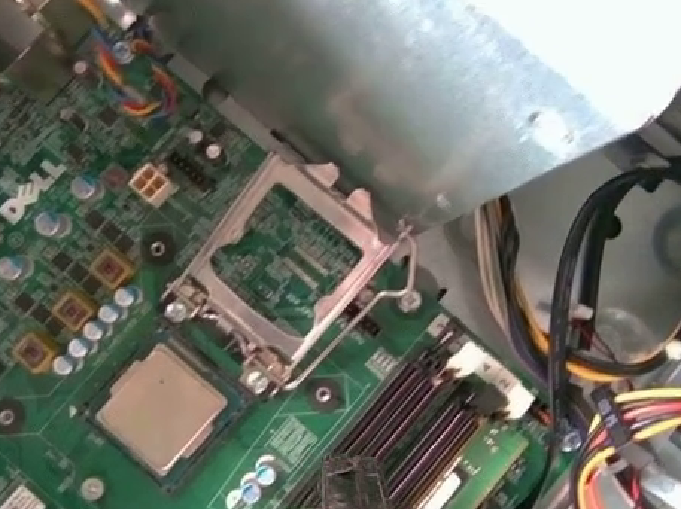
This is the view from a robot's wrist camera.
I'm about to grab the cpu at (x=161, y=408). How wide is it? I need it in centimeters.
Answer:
Around 4 centimeters across.
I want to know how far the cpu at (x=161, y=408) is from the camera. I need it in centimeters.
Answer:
Around 19 centimeters.
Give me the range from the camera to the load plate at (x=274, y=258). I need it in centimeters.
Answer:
21 centimeters, roughly.
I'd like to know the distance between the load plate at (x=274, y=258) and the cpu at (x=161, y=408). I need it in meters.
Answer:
It's about 0.06 meters.
